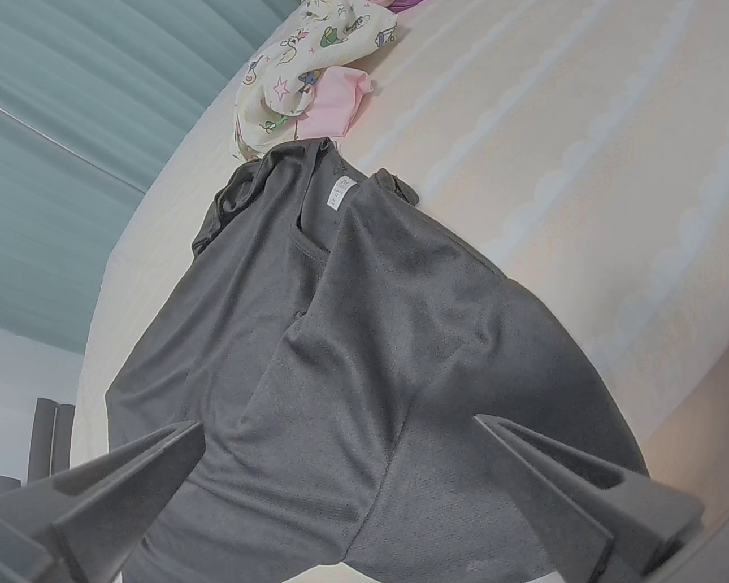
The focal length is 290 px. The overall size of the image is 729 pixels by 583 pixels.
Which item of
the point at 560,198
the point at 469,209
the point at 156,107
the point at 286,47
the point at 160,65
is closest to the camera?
the point at 560,198

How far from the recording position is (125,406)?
35.7cm

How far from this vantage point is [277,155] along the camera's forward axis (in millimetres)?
300

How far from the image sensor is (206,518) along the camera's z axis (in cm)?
19.3

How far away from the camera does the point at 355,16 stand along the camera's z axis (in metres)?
0.306

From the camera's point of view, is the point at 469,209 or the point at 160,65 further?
the point at 160,65

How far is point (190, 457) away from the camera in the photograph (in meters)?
0.074

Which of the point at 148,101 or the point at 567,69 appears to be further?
the point at 148,101

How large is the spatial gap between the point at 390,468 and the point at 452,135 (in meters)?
0.230

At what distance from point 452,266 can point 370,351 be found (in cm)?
6.8

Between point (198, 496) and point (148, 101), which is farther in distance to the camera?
point (148, 101)

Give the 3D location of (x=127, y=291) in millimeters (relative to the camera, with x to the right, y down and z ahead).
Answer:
(-609, 6, 614)

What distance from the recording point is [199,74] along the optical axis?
1.096 meters

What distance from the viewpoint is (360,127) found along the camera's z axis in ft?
0.924

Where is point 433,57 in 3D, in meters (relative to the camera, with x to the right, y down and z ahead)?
(0.080, -0.246, 0.258)

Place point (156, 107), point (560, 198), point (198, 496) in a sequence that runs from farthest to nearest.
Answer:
point (156, 107)
point (198, 496)
point (560, 198)

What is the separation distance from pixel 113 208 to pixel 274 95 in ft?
5.581

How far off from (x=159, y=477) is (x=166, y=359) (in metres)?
0.339

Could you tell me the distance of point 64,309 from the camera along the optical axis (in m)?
1.491

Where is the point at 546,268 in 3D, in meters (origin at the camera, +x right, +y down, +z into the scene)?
(0.095, -0.011, 0.142)

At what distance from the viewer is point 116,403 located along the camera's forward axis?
382mm

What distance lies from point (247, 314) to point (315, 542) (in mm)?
195

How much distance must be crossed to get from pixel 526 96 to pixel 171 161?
49.48 inches
